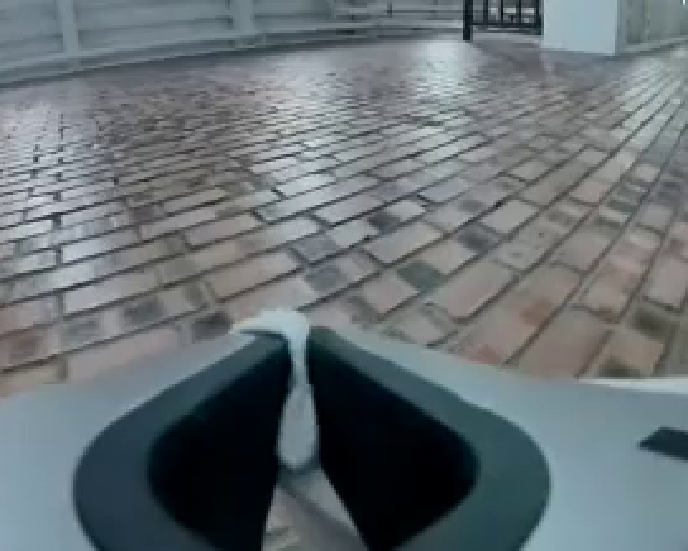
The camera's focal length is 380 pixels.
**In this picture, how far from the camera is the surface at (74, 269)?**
I'd say 18.0 in.

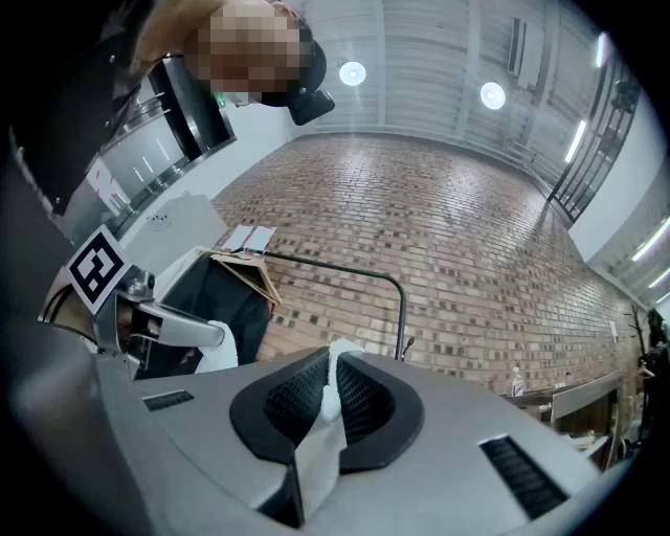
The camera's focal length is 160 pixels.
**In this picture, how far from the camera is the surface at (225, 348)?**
I'd say 6.3 in.

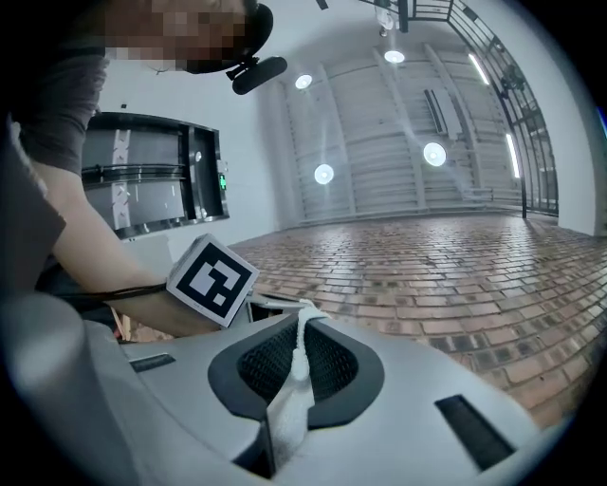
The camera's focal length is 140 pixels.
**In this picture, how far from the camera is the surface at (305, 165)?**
I'd say 167.4 in.

